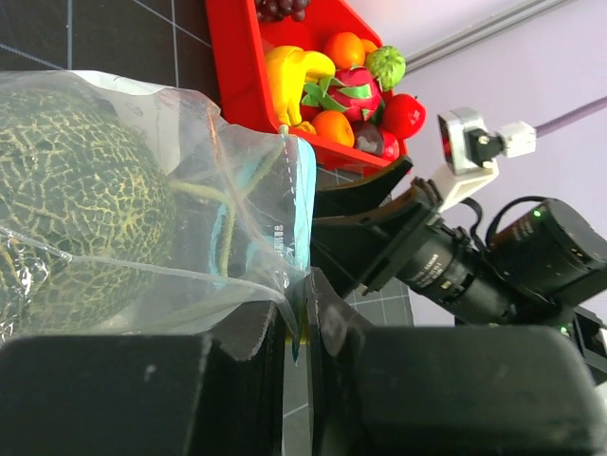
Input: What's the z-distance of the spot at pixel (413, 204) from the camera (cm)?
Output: 24.0
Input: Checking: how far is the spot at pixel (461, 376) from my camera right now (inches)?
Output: 1.2
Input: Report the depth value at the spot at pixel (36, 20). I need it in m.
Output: 0.283
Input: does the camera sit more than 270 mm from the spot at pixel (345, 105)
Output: Yes.
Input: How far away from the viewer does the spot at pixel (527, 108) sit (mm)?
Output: 743
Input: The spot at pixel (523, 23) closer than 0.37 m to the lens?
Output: No.
